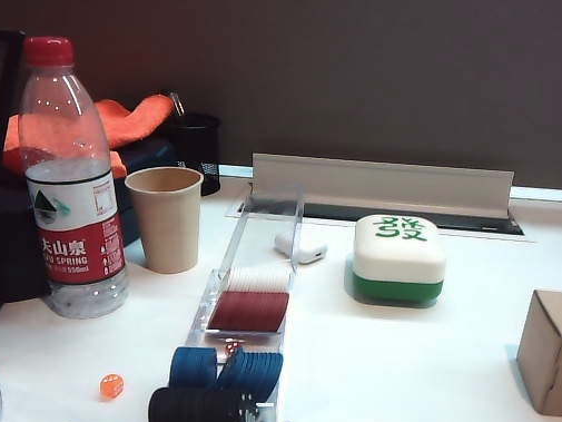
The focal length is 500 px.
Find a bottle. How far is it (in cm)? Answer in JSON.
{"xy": [65, 156], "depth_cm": 38.6}
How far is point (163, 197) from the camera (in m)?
0.476
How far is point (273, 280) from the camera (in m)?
0.446
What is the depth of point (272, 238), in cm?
60.2
